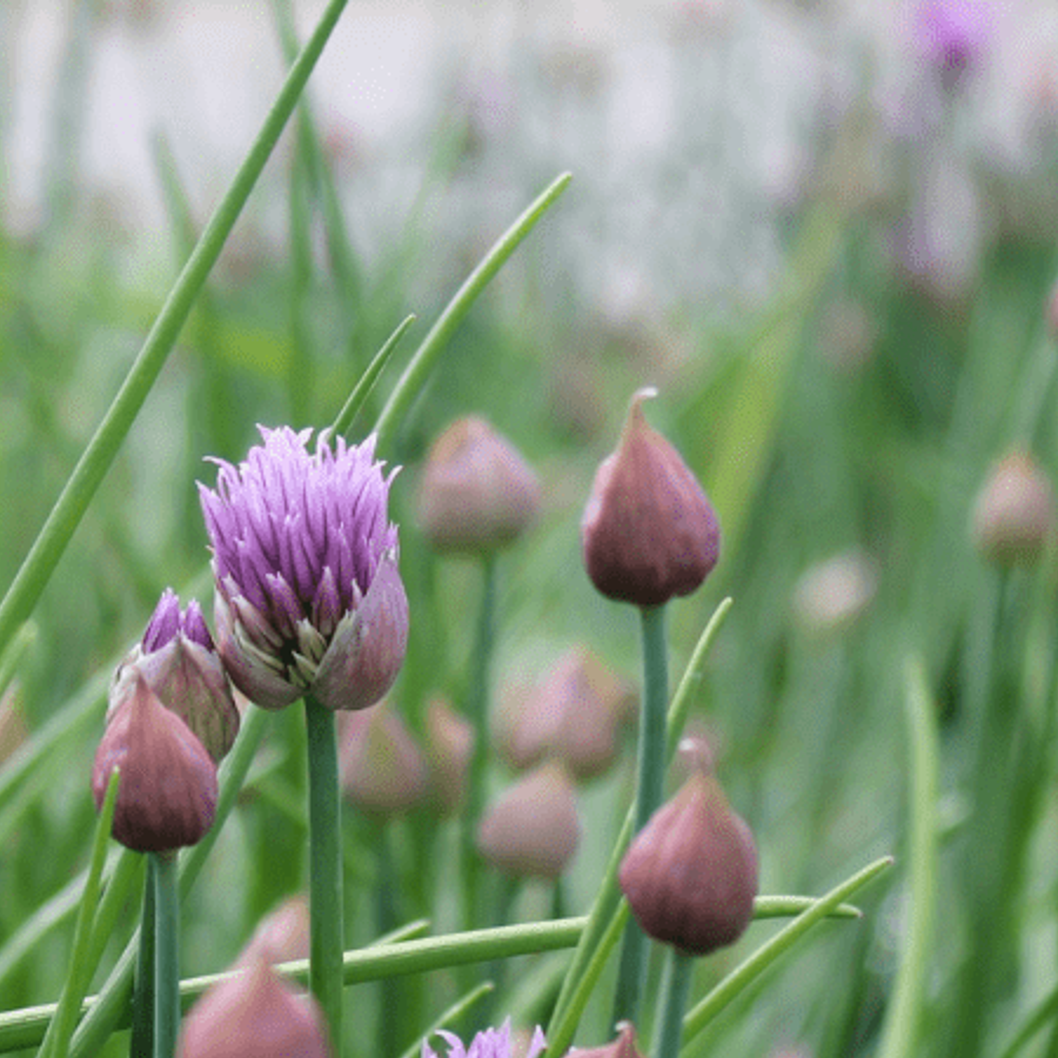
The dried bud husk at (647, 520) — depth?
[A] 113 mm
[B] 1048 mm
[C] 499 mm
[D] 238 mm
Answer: [D] 238 mm
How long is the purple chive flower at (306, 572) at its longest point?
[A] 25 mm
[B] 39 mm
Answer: [A] 25 mm
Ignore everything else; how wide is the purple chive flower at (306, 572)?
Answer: 16 mm
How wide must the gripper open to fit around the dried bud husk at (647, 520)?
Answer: 12 mm
